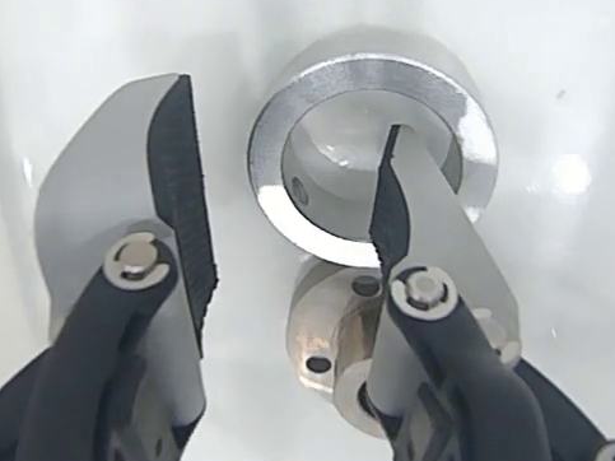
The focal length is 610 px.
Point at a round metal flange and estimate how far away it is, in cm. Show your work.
Location: (335, 103)
Endpoints: (258, 200), (473, 89)
Span in the image = √((473 - 258)² + (200 - 89)²) = 242 px
Physical span ≈ 4.9 cm
Distance from the camera = focal length × physical span / span in the image = 610 × 4.9 / 242 = 12.4 cm
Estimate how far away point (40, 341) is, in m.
0.18
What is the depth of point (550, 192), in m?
0.14
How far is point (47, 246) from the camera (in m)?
0.10
